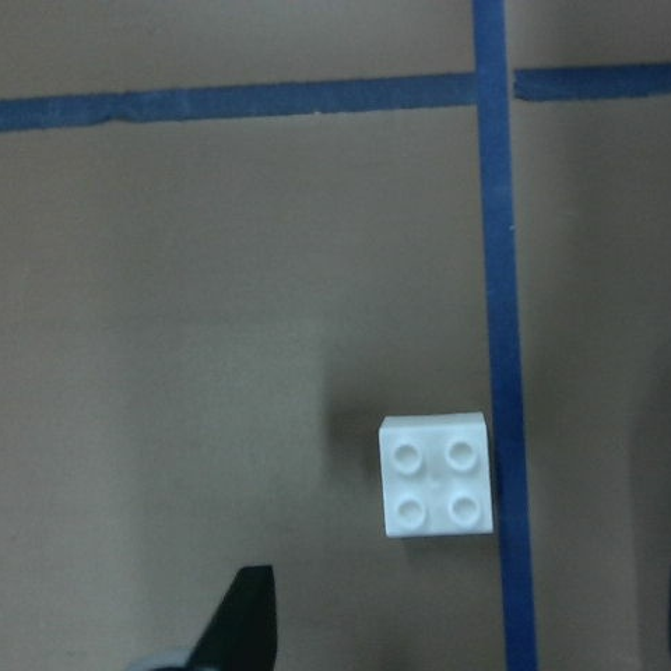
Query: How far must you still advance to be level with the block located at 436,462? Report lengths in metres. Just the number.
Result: 0.009
